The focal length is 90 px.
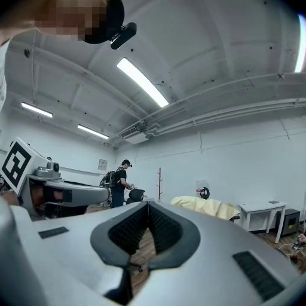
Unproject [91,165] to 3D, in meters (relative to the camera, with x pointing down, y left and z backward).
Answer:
(0.567, 2.896, -3.733)

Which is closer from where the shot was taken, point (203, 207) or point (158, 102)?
point (203, 207)

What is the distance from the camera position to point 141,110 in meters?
2.835

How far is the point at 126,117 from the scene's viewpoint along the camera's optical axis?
3.115m

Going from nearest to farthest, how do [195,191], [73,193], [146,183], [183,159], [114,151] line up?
1. [73,193]
2. [195,191]
3. [183,159]
4. [146,183]
5. [114,151]

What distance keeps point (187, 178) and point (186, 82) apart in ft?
8.413

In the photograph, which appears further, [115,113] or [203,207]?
[115,113]

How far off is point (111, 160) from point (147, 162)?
2435mm

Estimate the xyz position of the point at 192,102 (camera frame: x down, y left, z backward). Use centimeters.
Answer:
(-142.8, -110.8, -226.2)

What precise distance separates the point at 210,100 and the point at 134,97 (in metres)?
2.197

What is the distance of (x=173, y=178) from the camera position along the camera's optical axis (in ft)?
8.233

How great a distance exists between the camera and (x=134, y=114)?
2722 millimetres

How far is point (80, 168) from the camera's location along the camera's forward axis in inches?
129.81

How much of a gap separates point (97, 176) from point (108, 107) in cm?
317.2

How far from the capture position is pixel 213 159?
199.8cm

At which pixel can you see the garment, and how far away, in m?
(205,207), 0.327 m

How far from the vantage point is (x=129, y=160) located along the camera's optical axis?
3.972m

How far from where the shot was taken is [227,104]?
195.5cm
